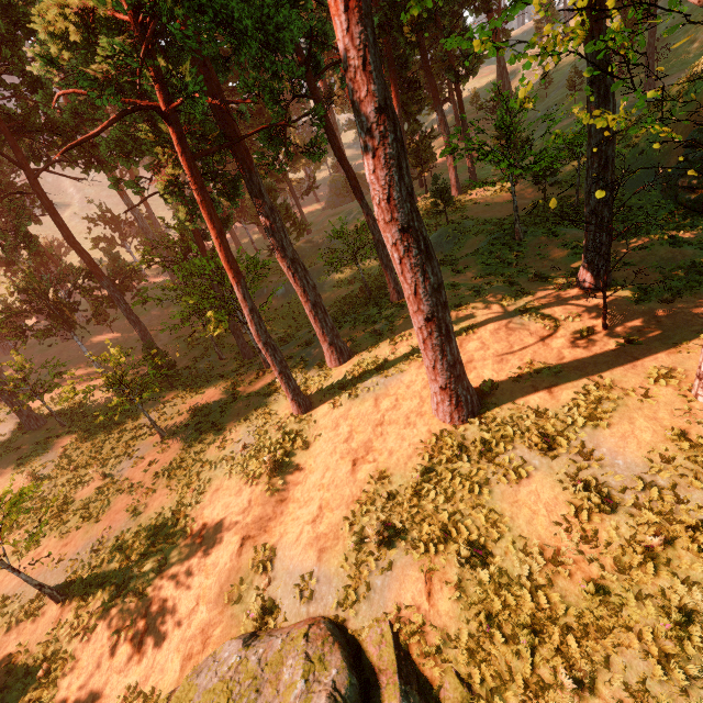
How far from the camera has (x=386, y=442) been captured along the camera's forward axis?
12.0 m

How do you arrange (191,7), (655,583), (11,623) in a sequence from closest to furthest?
(655,583) → (191,7) → (11,623)

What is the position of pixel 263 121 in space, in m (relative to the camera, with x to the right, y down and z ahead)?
(-9.55, -24.86, 37.97)

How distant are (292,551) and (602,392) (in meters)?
10.2

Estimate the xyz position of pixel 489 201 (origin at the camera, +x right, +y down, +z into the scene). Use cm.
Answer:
(1133, -1232, 2889)

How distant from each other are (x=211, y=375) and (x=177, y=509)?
474 inches

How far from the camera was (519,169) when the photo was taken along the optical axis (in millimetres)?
16250

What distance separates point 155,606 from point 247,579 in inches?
120

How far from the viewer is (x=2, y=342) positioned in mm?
33562

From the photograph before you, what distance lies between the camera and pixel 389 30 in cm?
2622

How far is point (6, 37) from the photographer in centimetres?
1908

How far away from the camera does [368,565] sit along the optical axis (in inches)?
353

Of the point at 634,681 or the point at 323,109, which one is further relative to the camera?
the point at 323,109

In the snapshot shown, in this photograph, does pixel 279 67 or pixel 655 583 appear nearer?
pixel 655 583

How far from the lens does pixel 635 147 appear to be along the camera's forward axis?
22.4 meters

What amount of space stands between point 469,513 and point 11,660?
14.9 meters

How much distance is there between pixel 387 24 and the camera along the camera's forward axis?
996 inches

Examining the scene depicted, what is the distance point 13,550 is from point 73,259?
69.1 metres

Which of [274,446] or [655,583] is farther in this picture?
[274,446]

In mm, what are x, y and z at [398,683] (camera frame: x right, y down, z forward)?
(871, 6196, 6555)

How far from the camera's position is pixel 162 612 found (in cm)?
1042

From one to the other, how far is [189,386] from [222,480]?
1150cm

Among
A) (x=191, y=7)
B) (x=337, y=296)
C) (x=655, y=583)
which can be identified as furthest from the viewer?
(x=337, y=296)
